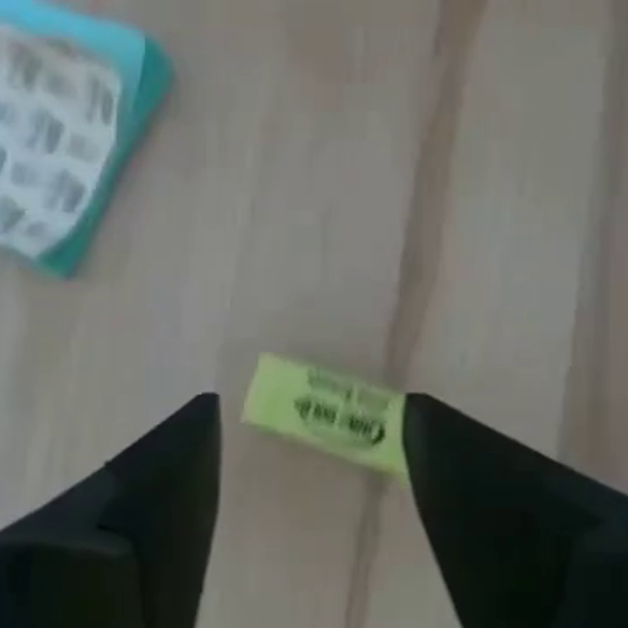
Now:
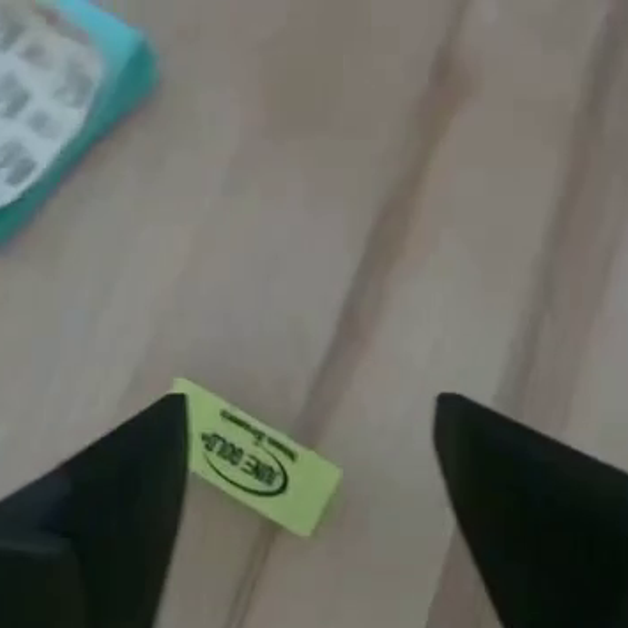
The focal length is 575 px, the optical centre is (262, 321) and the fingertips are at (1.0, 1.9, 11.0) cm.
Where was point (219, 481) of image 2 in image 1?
[320, 442]
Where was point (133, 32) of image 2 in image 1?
[141, 38]
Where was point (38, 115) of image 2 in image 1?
[74, 142]
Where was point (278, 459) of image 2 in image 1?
[371, 409]
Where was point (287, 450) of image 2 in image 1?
[377, 399]
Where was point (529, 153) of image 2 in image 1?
[567, 45]
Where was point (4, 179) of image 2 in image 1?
[61, 209]
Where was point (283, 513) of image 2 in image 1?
[386, 462]
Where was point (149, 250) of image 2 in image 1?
[206, 240]
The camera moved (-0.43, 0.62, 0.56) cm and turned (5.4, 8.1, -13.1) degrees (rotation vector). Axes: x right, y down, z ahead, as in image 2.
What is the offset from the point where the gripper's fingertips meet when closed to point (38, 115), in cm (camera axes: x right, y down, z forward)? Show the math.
In image 1: (74, 142)
Lens distortion: small
With the camera's turn undone = (74, 142) rotated by (-5.4, -8.1, 13.1) degrees = (28, 144)
Shift in y = 144 − 115 = 29 px
Pixels from centre = 144 − 321 = -177 px
Depth = (focal length × move down − pixels from centre × move ahead) ÷ shift = (575 × 0.62 − (-177) × 0.56) ÷ 29 = (356.5 − (-99.12)) ÷ 29 = 455.62 ÷ 29 = 15.7 cm
Right of the camera = (x − centre x) × depth ÷ focal length = (38 − 262) × 15.7 ÷ 575 = -6.1 cm
Down from the camera = (y − centre y) × depth ÷ focal length = (115 − 321) × 15.7 ÷ 575 = -5.6 cm
Offset = (right, down, depth) − fingertips = (-6.1, -5.6, 15.7) − (1.0, 1.9, 11.0) = (-7.1, -7.5, 4.7) cm
Between the fingers? no
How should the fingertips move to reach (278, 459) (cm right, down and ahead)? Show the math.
In image 1: (371, 409)
Lens distortion: small
With the camera's turn undone = (371, 409) rotated by (-5.4, -8.1, 13.1) degrees = (261, 477)
Shift in y = 477 − 459 = 18 px
Pixels from centre = 477 − 321 = 156 px
Depth = (focal length × move down − pixels from centre × move ahead) ÷ shift = (575 × 0.62 − 156 × 0.56) ÷ 18 = (356.5 − 87.36) ÷ 18 = 269.14 ÷ 18 = 15.0 cm
Right of the camera = (x − centre x) × depth ÷ focal length = (278 − 262) × 15.0 ÷ 575 = 0.4 cm
Down from the camera = (y − centre y) × depth ÷ focal length = (459 − 321) × 15.0 ÷ 575 = 3.6 cm
Offset = (right, down, depth) − fingertips = (0.4, 3.6, 15.0) − (1.0, 1.9, 11.0) = (-0.6, 1.7, 4.0) cm
Between the fingers? no
